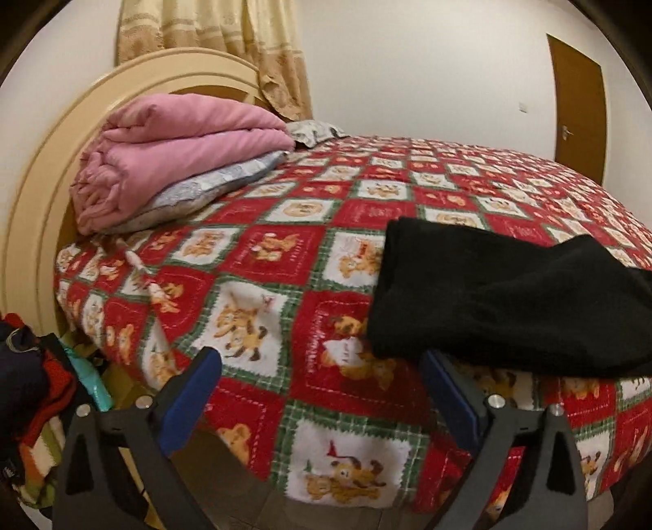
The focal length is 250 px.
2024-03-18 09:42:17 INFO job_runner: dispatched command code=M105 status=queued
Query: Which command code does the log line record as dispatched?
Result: The dispatched command code is M105.
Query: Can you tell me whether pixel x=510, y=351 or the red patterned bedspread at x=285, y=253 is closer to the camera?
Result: pixel x=510, y=351
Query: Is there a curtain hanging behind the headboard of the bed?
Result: Yes, there is.
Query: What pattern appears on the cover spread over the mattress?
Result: Checked squares with cartoon animals
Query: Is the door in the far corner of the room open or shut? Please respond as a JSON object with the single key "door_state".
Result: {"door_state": "shut"}
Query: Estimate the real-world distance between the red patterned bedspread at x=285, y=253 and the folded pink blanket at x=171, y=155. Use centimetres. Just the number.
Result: 27.1
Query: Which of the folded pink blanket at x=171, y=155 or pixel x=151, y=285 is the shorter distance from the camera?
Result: pixel x=151, y=285
